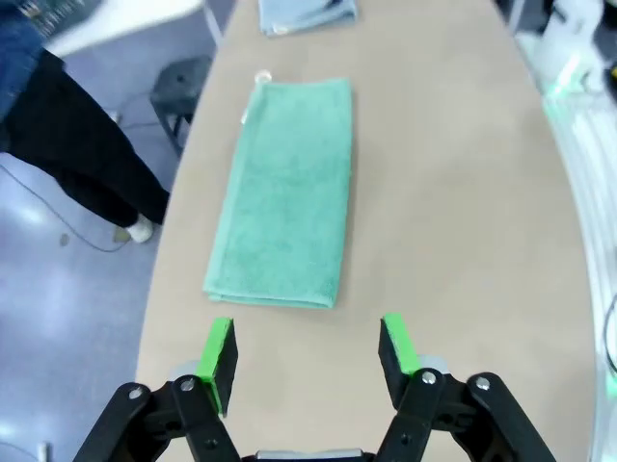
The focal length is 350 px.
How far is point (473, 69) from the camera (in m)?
0.51
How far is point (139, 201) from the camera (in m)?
1.24
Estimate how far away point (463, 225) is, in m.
0.41
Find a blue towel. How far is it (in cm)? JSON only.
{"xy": [307, 14], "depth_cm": 59.6}
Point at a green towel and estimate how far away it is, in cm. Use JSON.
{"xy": [284, 192], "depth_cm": 46.7}
